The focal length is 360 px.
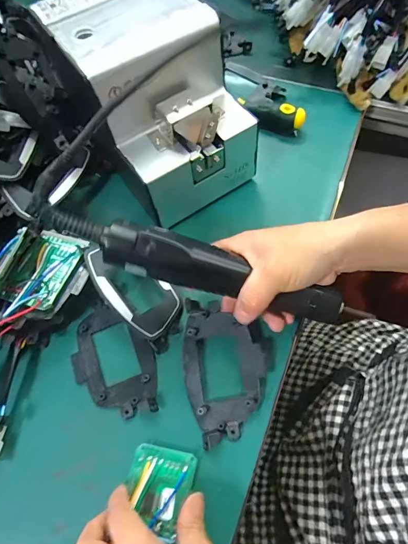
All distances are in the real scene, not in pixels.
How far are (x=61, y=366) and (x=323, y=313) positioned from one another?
0.24 metres

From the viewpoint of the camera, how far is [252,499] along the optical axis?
0.44m

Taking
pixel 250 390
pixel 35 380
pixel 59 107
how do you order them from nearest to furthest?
pixel 250 390
pixel 35 380
pixel 59 107

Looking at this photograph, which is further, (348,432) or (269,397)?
(348,432)

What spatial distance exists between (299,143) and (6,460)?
16.99 inches

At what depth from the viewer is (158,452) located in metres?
0.28

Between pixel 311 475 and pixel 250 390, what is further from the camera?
pixel 311 475

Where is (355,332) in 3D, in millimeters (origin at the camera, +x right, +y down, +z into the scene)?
(222, 89, 508)

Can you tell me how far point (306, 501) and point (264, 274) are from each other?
0.29 meters

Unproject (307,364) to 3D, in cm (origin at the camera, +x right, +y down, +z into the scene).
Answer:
(14.7, 13.1, 49.0)

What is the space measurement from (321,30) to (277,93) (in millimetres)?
79

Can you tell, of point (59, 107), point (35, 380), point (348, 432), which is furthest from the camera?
point (59, 107)

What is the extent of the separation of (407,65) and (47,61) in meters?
0.42

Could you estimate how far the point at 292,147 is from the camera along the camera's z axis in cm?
42.1

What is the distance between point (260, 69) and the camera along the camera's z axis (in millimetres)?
487

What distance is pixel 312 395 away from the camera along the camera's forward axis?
1.586ft

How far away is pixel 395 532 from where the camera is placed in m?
0.26

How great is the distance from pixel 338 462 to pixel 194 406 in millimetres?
162

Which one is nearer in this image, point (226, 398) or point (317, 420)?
point (226, 398)

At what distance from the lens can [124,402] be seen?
307 mm

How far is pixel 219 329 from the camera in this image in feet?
1.04

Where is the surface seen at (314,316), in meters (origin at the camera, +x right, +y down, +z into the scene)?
(0.096, 0.039, 0.303)

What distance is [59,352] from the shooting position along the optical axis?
335 mm
